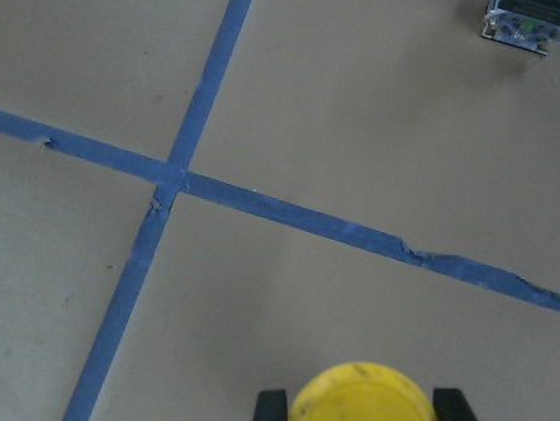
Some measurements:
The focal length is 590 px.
[request] How much distance separates the camera from the spot at (31, 325)?
[reply] 25.0 cm
[request] Find the distance between the spot at (554, 135) and the spot at (31, 325).
[reply] 23.9 cm
[request] How far away does the spot at (150, 193) sit from the point where this was shot?
[reply] 26.0 cm
[request] the camera and the spot at (357, 114) less than 20 cm apart? True or false?
[reply] False
[request] How far does the camera sit from the spot at (247, 114)?
[reply] 26.6 cm
[request] How far is it from the spot at (357, 114) over to the spot at (247, 114)?
[reply] 4.9 cm
